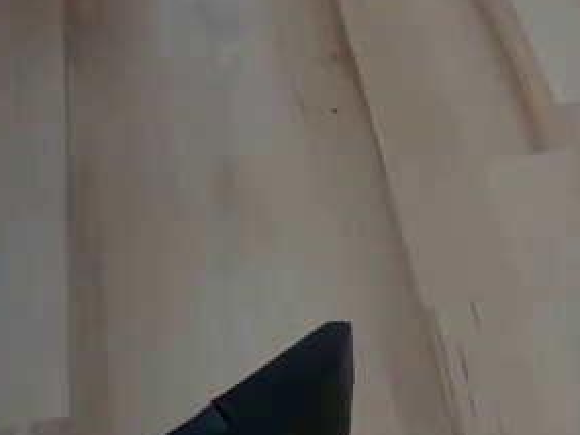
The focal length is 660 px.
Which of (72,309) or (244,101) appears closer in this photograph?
(72,309)

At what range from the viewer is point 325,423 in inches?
3.37

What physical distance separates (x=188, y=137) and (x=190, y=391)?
4.68 inches

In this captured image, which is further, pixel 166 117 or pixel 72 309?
pixel 166 117

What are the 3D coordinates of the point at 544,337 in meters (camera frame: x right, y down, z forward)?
(0.105, 0.050, 0.261)

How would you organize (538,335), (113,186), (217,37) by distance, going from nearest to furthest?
1. (538,335)
2. (113,186)
3. (217,37)

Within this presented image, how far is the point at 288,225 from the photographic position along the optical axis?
0.970 ft

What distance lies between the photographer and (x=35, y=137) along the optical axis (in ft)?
1.07

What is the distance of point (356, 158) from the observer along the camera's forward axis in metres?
0.31

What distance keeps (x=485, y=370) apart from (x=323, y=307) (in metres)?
0.07

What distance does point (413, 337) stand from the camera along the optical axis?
0.27m

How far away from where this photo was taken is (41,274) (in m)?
0.29

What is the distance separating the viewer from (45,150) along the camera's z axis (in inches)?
12.75

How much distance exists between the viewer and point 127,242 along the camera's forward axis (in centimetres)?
29.8

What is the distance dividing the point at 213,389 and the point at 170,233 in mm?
72

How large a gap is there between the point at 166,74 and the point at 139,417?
166mm

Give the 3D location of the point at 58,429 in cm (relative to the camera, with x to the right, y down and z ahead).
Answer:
(-8.4, 7.9, 26.1)

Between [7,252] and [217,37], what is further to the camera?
[217,37]

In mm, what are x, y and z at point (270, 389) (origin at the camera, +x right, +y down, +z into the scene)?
(-2, 21, 81)

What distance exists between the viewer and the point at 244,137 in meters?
0.32

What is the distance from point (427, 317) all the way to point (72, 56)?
0.711 ft

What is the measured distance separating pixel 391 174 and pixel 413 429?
0.379ft

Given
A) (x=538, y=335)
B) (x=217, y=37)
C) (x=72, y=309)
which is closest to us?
(x=538, y=335)
